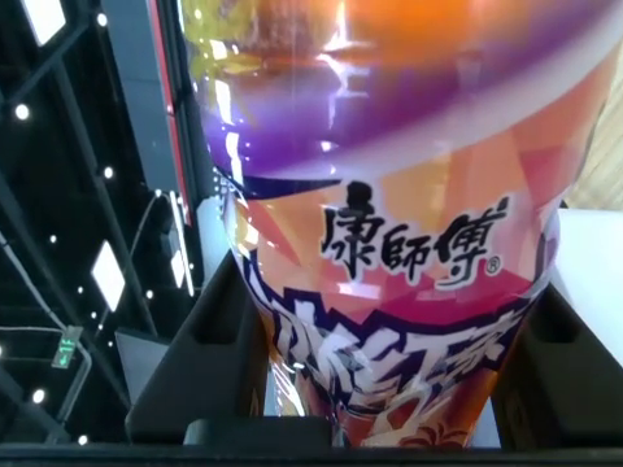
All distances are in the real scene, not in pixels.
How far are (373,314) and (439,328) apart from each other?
1.2 cm

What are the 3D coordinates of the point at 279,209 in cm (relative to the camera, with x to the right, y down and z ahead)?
(-0.5, -0.3, 6.4)

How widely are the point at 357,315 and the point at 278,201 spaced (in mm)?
22

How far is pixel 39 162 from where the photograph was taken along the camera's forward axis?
3375 millimetres

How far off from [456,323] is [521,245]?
0.02 metres

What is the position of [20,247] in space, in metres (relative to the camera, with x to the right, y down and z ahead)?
(-2.185, 0.104, 3.377)

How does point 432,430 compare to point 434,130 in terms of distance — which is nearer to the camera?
point 434,130

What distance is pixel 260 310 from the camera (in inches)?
3.29

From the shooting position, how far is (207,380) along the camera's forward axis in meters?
0.07

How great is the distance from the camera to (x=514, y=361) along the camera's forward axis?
8.2cm

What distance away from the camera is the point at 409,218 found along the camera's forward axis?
5.9 cm

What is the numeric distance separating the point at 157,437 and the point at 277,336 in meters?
0.03

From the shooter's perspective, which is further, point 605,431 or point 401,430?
point 401,430

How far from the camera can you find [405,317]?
67mm

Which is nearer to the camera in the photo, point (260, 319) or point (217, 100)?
point (217, 100)

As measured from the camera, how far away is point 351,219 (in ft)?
0.20

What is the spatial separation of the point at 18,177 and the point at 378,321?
3887mm

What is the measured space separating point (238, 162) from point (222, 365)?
0.04 m

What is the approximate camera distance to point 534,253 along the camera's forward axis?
66mm

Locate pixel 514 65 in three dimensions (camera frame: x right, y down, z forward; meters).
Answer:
(0.025, -0.020, 0.051)

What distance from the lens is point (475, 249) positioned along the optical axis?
6.3 cm
